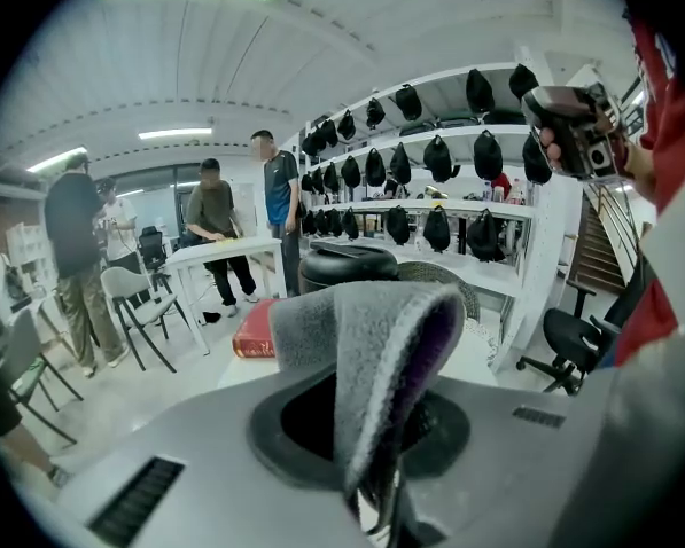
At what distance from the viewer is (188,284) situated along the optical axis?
4.336 feet

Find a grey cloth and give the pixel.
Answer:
(370,353)

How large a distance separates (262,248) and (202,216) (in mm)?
894

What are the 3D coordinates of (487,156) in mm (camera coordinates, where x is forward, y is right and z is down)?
(568, 673, -560)

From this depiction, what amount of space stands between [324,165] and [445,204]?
3.892 ft

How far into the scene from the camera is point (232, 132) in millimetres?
2757

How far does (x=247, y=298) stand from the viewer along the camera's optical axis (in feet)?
6.619

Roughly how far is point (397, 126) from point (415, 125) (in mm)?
579

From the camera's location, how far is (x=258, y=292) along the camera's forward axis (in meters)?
2.225

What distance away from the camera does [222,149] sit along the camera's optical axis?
10.764 feet

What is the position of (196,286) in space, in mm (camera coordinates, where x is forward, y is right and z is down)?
(2402, -2417, 194)

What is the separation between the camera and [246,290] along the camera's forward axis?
1936 mm

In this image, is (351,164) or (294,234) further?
(294,234)

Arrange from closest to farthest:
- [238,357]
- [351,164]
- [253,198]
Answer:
[238,357] → [351,164] → [253,198]

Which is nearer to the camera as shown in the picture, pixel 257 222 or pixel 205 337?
pixel 205 337

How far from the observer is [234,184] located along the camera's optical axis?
3523mm

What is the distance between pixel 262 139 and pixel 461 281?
1.904 m

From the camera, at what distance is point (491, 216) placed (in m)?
0.684
